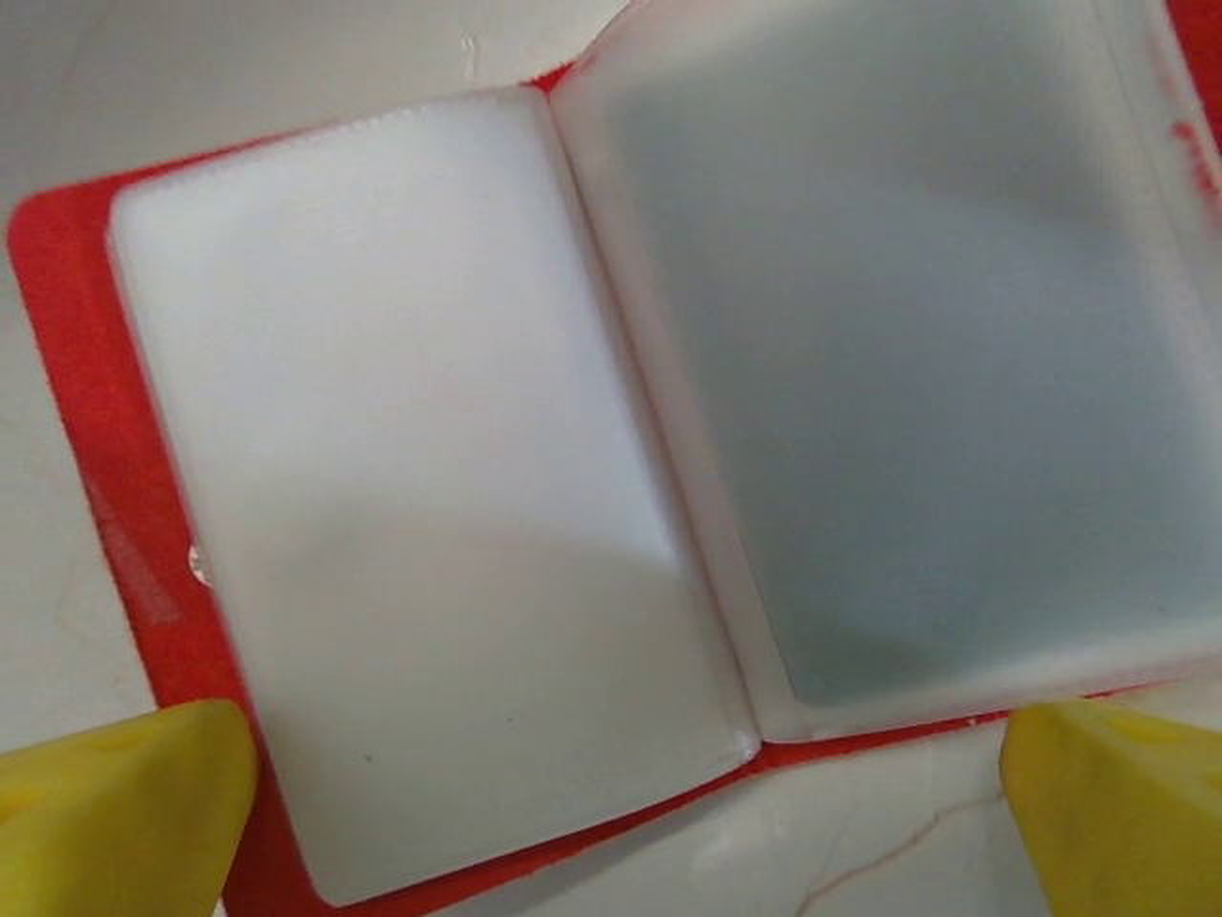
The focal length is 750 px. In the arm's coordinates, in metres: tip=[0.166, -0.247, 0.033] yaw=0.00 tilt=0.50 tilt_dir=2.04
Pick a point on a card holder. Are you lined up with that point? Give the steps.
Card holder: at (77, 383)
Spot straight below the gripper: (635, 720)
Error right in the image ≈ -0.074 m
Error up in the image ≈ 0.046 m
Image right, in the arm's axes = (cos(yaw), sin(yaw)) = (cos(0.00), sin(0.00)) = (1.000, 0.000)
Image up, in the arm's axes = (-sin(yaw), cos(yaw)) = (0.000, 1.000)
Move = error right × image right + error up × image up = -0.074 × (1.000, 0.000) + 0.046 × (0.000, 1.000) = (-0.074, 0.046) m
Goal = tip + move = (0.166, -0.247) + (-0.074, 0.046) = (0.092, -0.201) m
Distance to move = √((-0.074)² + 0.046²) = 0.087 m
Lined up (within 0.02 m)? 0.087 ≥ 0.02, so no
